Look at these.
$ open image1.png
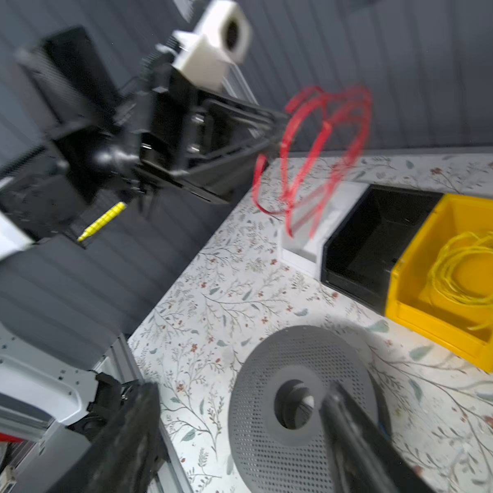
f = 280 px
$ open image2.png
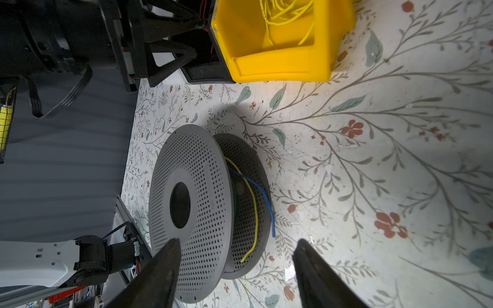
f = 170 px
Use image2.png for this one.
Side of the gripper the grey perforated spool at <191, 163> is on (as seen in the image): left
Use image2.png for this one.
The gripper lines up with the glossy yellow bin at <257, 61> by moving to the right.
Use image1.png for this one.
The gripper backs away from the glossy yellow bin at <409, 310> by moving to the left.
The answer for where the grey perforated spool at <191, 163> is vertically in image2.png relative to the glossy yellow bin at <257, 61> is down.
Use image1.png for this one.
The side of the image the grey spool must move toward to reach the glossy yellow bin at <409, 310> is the right.
